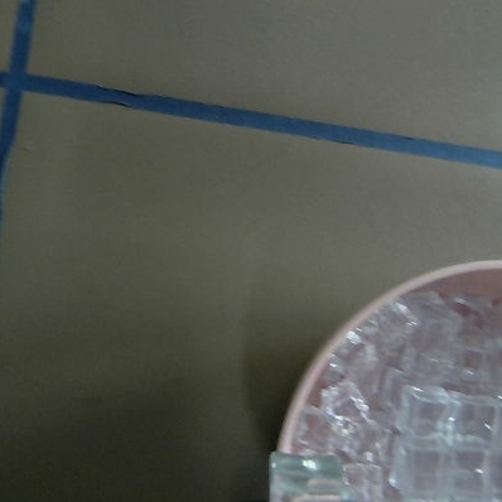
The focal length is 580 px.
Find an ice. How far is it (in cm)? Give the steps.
Pixel: (308, 490)
Edges: (270, 490), (346, 490)
Apparent size = 346 - 270 = 76 px
Physical size: about 2.0 cm
Depth = focal length * physical size / apparent size = 580 * 2.0 / 76 = 15.3 cm
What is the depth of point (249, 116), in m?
0.343
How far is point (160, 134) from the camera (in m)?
0.339
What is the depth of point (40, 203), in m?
0.332
